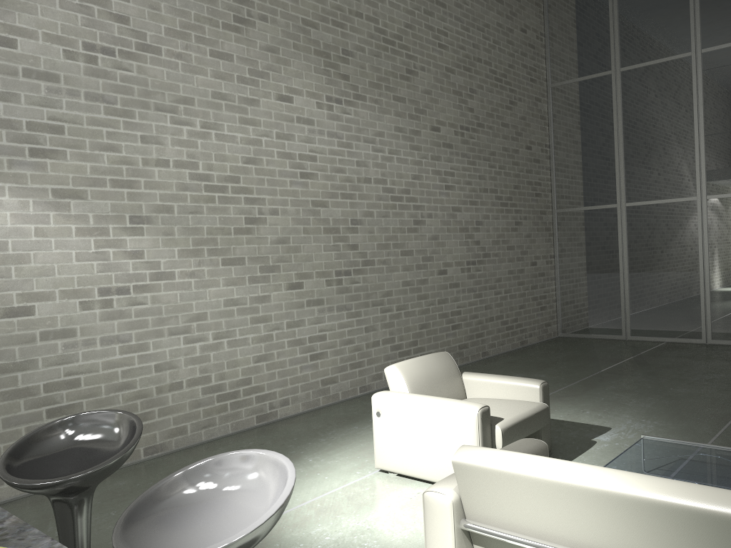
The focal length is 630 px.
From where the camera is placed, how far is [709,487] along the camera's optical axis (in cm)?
187

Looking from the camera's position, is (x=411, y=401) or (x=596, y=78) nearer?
(x=411, y=401)

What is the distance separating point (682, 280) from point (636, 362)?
1.95 meters

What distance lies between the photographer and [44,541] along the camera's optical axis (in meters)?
1.11

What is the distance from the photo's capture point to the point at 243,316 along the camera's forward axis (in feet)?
18.0

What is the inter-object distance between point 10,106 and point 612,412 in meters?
5.15

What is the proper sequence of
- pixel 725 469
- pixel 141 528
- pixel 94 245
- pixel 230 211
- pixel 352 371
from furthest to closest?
pixel 352 371 > pixel 230 211 > pixel 94 245 > pixel 725 469 > pixel 141 528

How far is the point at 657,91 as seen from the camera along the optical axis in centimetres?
896

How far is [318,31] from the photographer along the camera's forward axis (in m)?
6.24

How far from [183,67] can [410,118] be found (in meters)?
3.00

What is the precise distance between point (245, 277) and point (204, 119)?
137 cm

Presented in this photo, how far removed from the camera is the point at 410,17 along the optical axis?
7383 millimetres

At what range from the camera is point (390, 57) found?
708 cm

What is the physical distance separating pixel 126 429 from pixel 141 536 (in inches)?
32.8

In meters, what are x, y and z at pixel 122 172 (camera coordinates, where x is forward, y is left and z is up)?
(4.68, 1.80, 0.75)

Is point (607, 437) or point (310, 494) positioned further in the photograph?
point (607, 437)

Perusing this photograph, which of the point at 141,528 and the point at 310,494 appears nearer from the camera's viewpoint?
the point at 141,528

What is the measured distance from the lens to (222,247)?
17.5ft

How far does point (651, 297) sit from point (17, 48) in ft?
27.4

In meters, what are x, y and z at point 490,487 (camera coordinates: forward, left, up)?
(2.30, -0.45, -0.78)

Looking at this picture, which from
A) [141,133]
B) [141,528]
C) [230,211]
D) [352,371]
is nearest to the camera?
[141,528]

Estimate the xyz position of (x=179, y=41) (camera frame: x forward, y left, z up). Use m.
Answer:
(5.06, 1.49, 1.86)

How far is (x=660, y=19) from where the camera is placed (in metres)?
8.89
